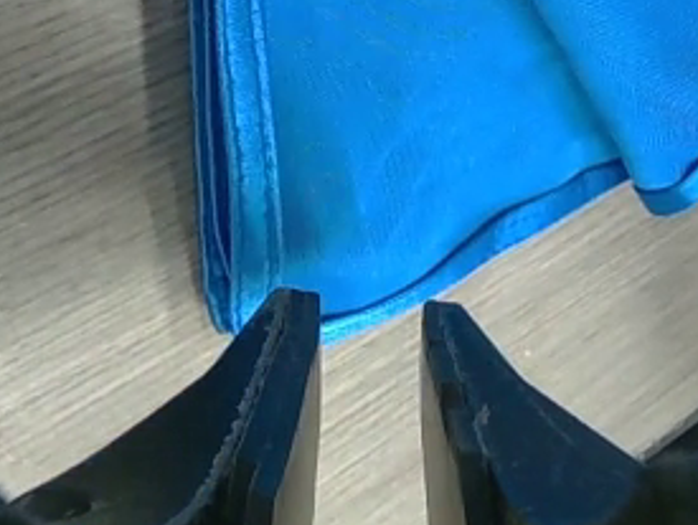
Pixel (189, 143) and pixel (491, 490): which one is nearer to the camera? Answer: The nearer to the camera, of pixel (189, 143) and pixel (491, 490), is pixel (491, 490).
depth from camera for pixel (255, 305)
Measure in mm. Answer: From the viewpoint of this photo, pixel (255, 305) is 162 mm away.
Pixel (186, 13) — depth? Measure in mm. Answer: Seen from the camera, pixel (186, 13) lies at a depth of 135 mm.
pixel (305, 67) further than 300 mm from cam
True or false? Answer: false
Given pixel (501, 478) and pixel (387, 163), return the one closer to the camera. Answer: Of pixel (501, 478) and pixel (387, 163), the camera is closer to pixel (501, 478).
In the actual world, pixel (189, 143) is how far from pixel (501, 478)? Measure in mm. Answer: Measured point to point, pixel (189, 143) and pixel (501, 478) are 86 mm apart.
